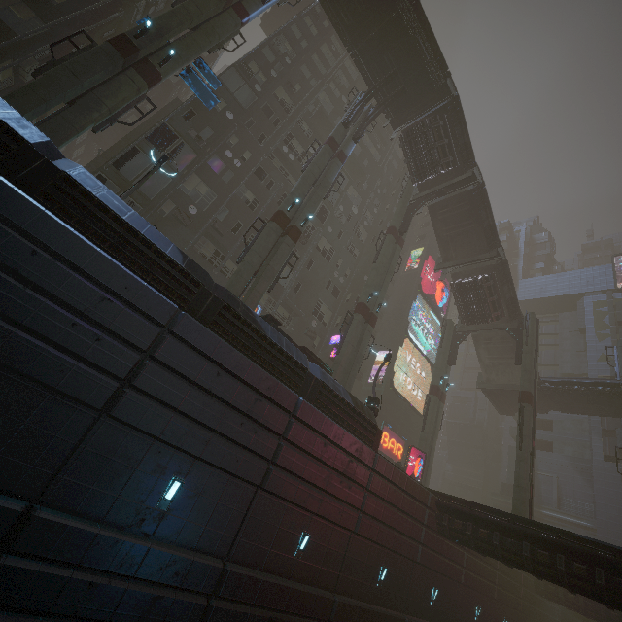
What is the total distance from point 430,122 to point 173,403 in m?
27.6

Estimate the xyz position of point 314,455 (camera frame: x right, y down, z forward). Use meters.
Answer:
(0.14, 6.08, 13.11)

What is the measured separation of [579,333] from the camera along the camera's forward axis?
151 feet

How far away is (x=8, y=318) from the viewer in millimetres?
7438

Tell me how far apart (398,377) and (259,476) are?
27.2 m

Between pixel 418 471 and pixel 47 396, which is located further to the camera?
pixel 418 471

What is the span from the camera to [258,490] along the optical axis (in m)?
11.4

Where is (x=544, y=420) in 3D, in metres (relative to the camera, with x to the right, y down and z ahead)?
(31.80, 14.88, 42.31)

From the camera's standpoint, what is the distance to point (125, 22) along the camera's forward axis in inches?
915

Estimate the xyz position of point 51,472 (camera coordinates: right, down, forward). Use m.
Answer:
(-6.46, 4.02, 7.72)

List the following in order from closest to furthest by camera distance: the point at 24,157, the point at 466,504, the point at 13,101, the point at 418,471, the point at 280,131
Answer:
the point at 24,157 → the point at 13,101 → the point at 466,504 → the point at 418,471 → the point at 280,131

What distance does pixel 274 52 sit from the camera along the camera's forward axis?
2833 centimetres

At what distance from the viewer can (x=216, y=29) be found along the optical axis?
58.3 feet

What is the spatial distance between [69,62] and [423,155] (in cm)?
2365

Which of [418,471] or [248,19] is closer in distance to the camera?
[248,19]

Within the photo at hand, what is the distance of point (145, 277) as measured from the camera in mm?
10055

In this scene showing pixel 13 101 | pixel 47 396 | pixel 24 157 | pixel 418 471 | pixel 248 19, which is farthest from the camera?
pixel 418 471

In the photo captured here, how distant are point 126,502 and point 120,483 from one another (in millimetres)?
593

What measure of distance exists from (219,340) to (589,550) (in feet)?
60.8

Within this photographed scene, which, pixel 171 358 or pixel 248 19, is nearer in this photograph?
pixel 171 358

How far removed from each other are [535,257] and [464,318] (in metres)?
59.3

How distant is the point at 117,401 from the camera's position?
868 centimetres

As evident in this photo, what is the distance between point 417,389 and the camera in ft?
125
